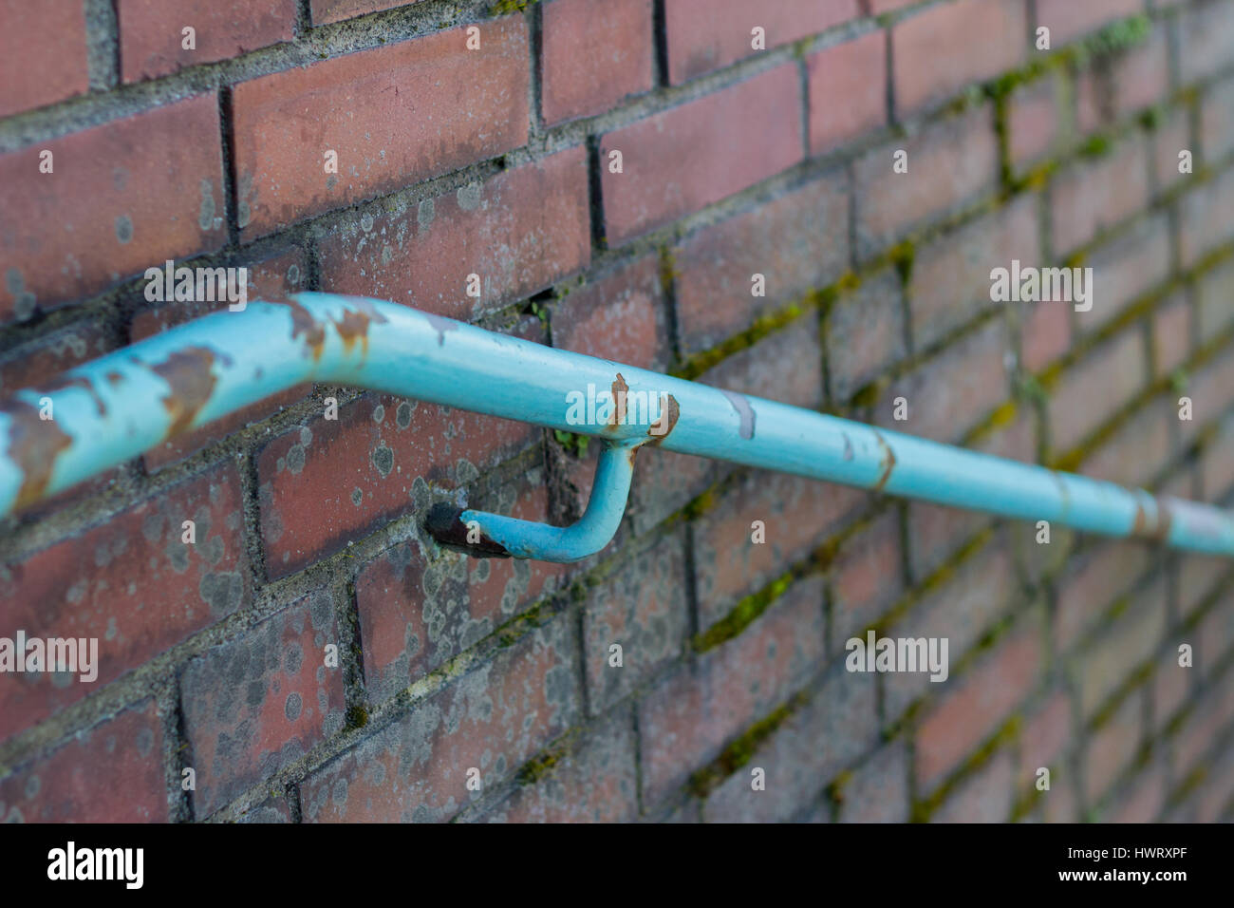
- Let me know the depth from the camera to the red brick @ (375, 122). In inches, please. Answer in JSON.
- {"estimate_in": 38.4}
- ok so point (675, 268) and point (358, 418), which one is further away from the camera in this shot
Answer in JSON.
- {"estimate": "point (675, 268)"}
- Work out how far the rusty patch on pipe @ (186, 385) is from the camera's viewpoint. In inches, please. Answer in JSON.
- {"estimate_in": 30.4}
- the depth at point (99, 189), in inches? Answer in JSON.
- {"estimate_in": 34.1}
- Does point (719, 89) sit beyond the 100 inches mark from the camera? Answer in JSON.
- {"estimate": false}
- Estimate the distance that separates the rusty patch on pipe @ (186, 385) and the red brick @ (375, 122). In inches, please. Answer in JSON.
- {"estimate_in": 9.9}
